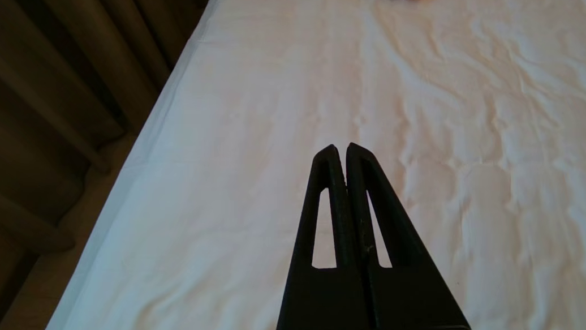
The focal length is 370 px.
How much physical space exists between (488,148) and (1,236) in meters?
1.288

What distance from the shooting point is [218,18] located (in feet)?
2.443

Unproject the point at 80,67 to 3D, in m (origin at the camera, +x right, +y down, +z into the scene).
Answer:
(-0.713, -0.326, 1.246)

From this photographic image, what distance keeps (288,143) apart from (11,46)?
3.235ft

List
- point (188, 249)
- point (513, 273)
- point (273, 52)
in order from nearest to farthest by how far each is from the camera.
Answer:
point (513, 273), point (188, 249), point (273, 52)

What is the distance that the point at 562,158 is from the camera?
43.6 cm

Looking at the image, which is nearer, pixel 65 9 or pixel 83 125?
pixel 65 9

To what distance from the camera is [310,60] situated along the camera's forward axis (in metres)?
0.626

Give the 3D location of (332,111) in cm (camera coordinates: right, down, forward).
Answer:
(5.9, -8.2, 54.9)

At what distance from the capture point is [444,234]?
405mm

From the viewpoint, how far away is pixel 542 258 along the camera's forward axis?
36.9 cm

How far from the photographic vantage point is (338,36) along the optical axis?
25.73 inches

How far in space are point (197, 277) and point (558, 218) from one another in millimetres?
417

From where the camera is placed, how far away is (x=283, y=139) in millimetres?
530

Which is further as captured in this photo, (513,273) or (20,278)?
(20,278)

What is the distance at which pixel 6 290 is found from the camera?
43.77 inches

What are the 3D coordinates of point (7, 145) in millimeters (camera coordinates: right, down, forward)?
(-805, -54, 1050)

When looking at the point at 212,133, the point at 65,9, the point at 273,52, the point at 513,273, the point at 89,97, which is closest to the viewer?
the point at 513,273

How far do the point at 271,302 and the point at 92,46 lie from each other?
3.663 ft

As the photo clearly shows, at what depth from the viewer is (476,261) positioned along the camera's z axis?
379mm

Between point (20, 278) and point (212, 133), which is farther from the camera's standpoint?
point (20, 278)

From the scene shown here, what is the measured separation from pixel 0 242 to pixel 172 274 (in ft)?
3.180

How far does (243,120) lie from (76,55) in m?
0.956
